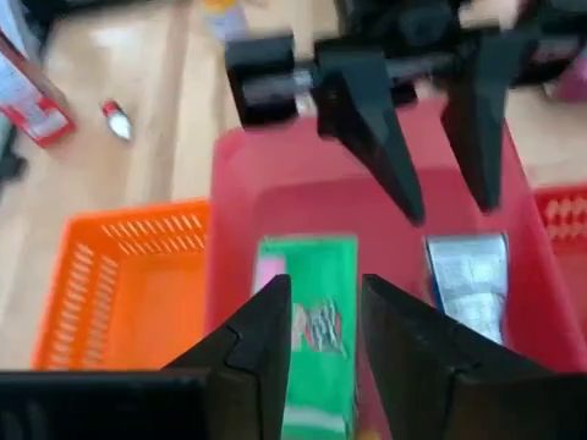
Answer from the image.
- So which is further, the green box at pixel (x=313, y=330) or the surface at (x=561, y=214)?
- the surface at (x=561, y=214)
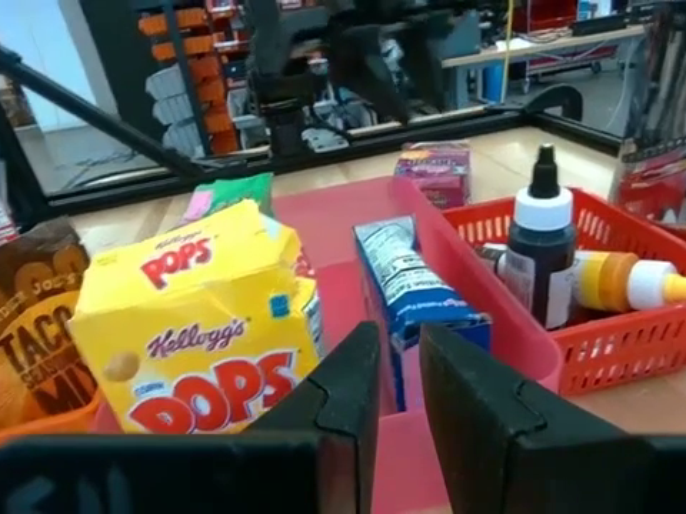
- So which is further, the blue-white box at pixel (x=409, y=286) or the yellow box at pixel (x=215, y=343)?
- the blue-white box
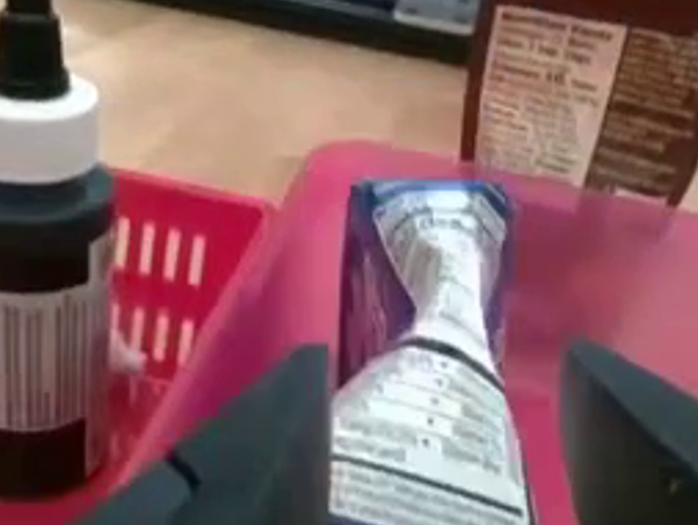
- So which is further, the blue-white carton at pixel (x=417, y=413) or the surface at (x=194, y=134)?
- the surface at (x=194, y=134)
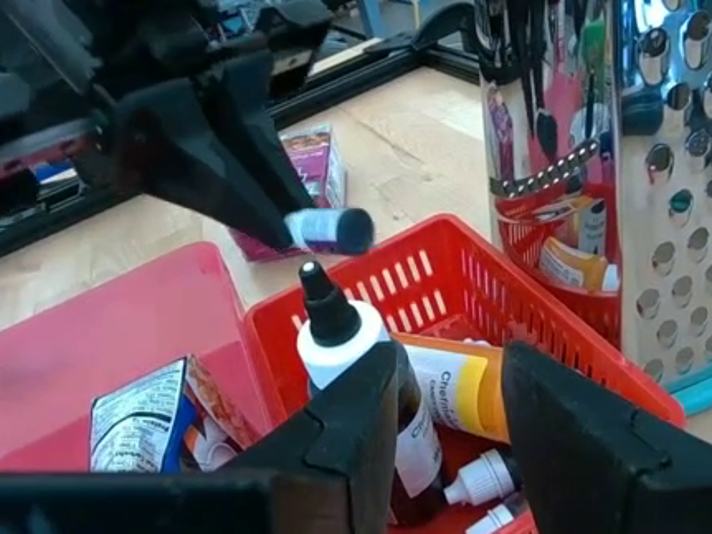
- So which is further, the surface at (x=128, y=38) or the surface at (x=537, y=126)?
- the surface at (x=128, y=38)
